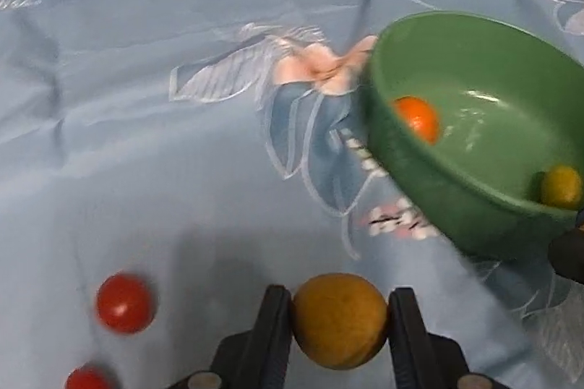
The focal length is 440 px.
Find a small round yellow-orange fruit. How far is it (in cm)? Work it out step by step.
Position in the image: (341, 311)
Edge pixels: (340, 273), (340, 369)
Size in the image = 369 - 273 = 96 px
Actual size ≈ 2.5 cm
Depth = focal length · actual size / size in the image = 440 · 2.5 / 96 = 11.5 cm
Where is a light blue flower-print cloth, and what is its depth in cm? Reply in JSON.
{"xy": [68, 100], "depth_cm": 26.9}
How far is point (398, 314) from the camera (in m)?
0.107
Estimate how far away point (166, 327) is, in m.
0.216
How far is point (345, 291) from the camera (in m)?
0.111
